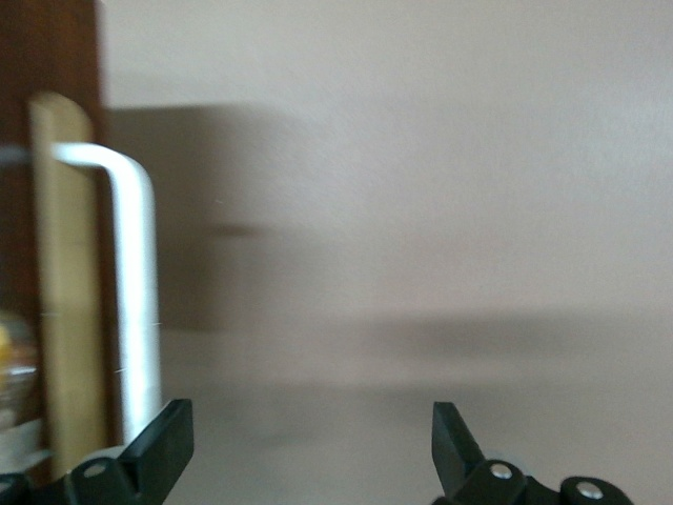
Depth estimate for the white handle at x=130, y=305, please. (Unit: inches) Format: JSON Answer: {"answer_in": 6.8}
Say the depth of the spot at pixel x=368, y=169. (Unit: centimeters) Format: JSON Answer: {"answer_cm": 30.1}
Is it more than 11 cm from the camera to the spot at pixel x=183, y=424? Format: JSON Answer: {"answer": true}
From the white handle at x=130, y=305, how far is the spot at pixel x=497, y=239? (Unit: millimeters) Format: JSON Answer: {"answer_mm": 243}
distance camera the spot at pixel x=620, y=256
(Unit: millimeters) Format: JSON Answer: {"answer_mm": 293}
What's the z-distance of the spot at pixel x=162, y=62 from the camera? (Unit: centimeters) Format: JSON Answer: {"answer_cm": 30.6}
